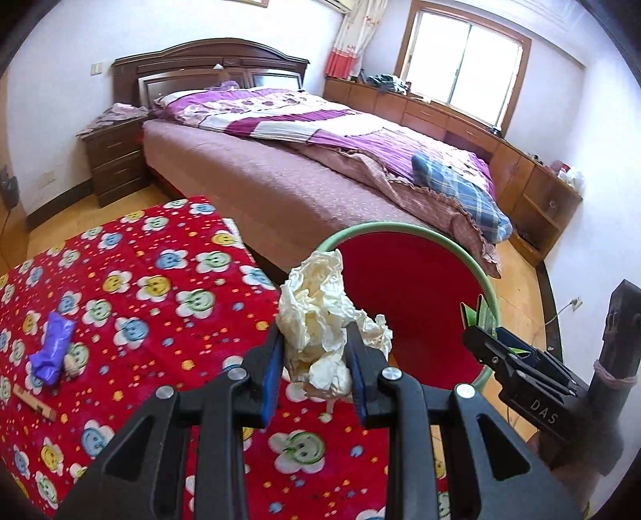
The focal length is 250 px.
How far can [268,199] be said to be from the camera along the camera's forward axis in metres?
0.70

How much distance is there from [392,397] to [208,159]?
96.5 centimetres

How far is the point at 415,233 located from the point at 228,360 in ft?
0.91

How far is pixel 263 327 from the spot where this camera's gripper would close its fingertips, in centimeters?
8.7

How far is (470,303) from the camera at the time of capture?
285 mm

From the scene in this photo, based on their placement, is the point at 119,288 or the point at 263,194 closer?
the point at 119,288

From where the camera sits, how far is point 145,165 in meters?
1.24

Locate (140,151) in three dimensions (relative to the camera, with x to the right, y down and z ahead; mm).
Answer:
(-1146, -735, 1160)

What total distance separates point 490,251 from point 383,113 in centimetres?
264.0

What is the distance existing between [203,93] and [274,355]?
179.1 centimetres

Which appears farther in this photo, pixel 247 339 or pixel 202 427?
pixel 247 339

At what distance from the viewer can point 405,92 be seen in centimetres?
231.3

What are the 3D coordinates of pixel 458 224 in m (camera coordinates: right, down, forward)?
(0.346, -0.100, 0.531)

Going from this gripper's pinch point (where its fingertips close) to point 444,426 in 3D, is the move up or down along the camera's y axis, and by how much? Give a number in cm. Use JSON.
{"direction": "down", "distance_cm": 1.8}

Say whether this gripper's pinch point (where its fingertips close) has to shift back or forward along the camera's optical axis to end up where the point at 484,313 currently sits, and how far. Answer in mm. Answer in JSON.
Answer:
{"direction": "forward", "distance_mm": 29}

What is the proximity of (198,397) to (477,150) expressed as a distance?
291.4 cm

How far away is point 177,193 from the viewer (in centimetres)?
112.2

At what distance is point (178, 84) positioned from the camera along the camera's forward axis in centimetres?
122.0

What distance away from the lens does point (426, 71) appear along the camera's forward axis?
2.21 meters

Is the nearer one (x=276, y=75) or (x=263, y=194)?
(x=263, y=194)

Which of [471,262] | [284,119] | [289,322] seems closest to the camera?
[289,322]

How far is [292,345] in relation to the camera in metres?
0.10

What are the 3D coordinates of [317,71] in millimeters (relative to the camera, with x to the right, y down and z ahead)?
(-8, -2413, 2380)

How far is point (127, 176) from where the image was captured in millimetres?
1179

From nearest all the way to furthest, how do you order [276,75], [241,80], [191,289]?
[191,289]
[241,80]
[276,75]

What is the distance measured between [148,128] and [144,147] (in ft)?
0.42

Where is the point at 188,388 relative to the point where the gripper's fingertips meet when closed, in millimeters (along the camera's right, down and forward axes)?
(-98, 59, 20)
